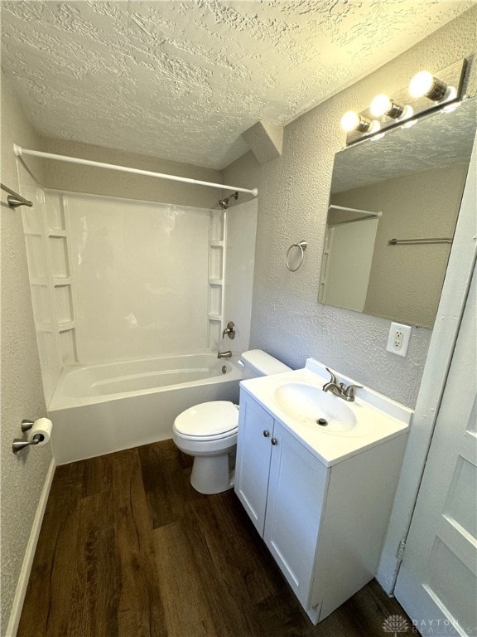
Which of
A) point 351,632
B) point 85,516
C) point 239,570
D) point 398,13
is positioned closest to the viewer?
point 398,13

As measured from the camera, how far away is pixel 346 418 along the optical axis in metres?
1.18

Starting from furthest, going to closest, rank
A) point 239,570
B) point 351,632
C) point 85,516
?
point 85,516 → point 239,570 → point 351,632

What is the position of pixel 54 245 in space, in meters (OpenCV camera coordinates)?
(-1.56, -0.62, 2.19)

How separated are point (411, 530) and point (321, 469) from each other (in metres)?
0.59

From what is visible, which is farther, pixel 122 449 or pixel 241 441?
pixel 122 449

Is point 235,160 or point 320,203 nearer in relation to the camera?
point 320,203

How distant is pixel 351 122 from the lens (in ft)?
3.63

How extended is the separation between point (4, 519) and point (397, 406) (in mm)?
1590

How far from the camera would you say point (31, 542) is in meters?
1.23

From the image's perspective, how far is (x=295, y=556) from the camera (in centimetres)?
103

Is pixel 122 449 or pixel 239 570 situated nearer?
pixel 239 570

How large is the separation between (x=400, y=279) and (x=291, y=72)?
1.03 m

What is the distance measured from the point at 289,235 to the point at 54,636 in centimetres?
214

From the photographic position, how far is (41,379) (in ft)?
5.22

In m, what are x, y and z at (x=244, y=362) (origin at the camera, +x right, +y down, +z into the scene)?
(0.04, 0.32, 1.85)

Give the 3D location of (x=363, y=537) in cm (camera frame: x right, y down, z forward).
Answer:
(52, 91, 107)

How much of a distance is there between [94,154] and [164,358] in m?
1.92

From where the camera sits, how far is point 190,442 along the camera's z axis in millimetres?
1495

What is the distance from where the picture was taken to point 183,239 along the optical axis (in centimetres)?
263

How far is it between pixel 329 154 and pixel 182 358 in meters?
2.24

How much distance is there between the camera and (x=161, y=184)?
2420 millimetres

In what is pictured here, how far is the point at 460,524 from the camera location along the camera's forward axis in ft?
2.94
